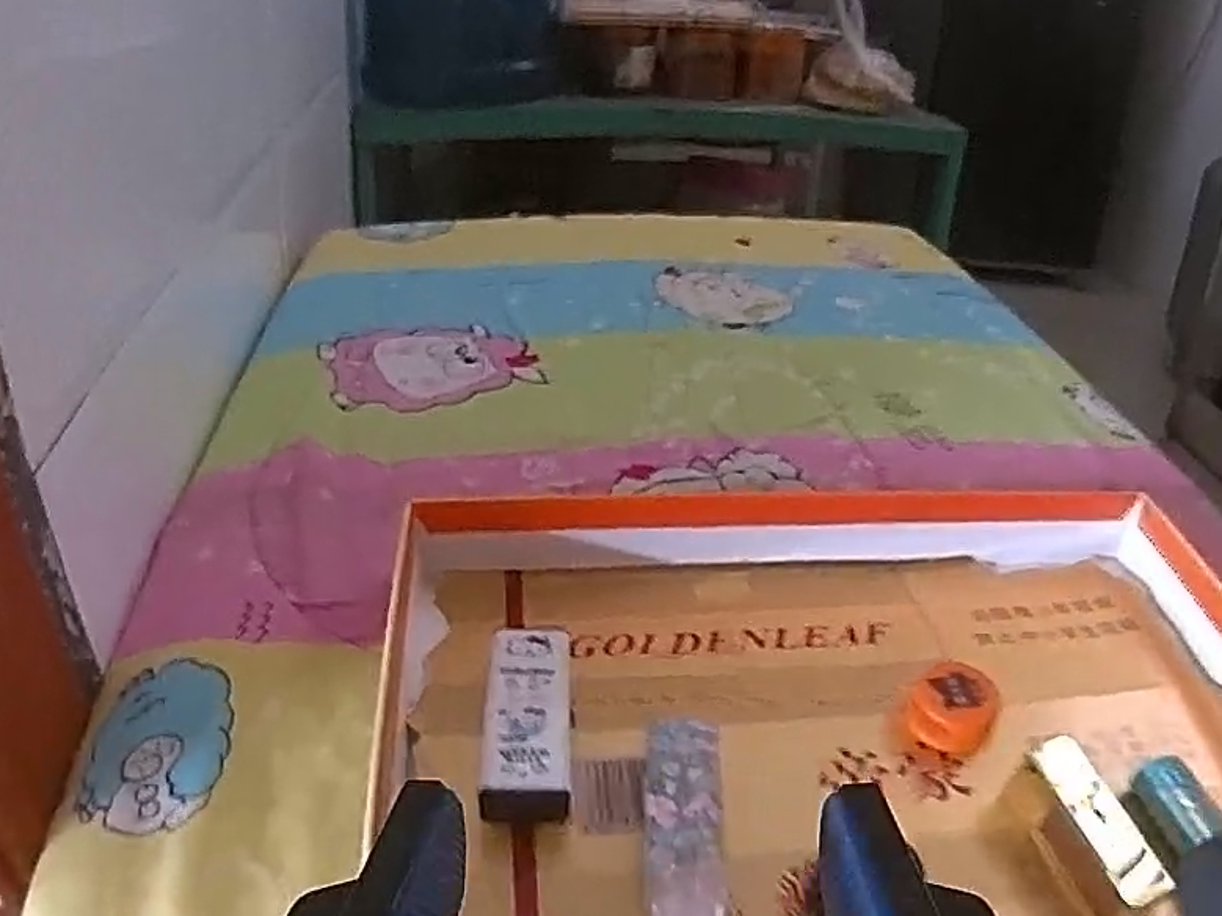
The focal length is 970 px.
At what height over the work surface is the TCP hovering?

11.5 cm

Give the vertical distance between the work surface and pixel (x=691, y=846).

2.1 cm

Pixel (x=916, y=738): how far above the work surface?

0.0 cm

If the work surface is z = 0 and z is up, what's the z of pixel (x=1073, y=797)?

1.8 cm

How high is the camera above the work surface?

21.9 cm

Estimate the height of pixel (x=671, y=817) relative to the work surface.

2.2 cm

